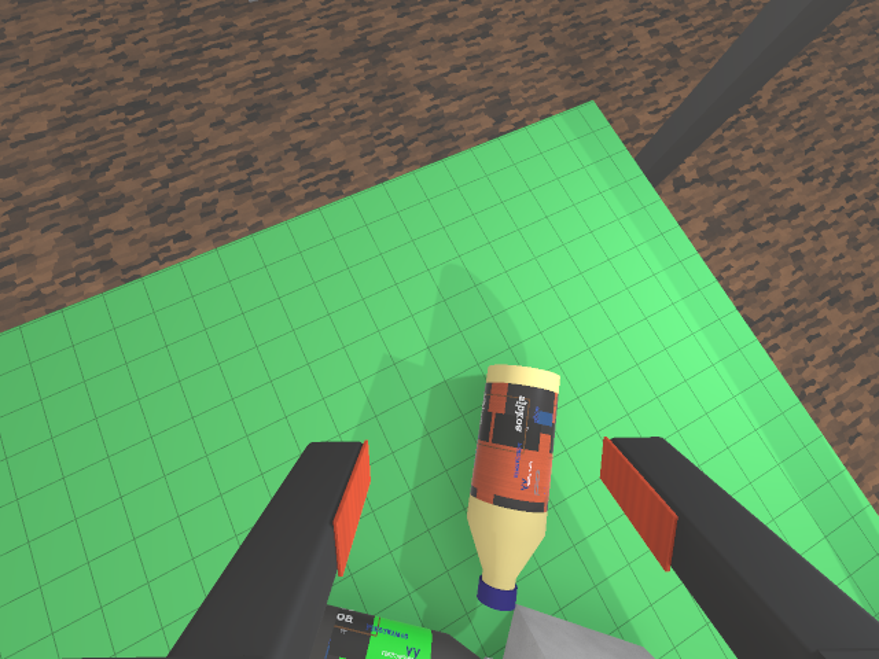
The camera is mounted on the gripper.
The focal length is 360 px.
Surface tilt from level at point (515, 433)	16°
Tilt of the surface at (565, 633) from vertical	0°
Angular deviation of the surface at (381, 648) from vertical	49°
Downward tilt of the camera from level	76°
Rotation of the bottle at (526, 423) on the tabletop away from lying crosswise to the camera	80°
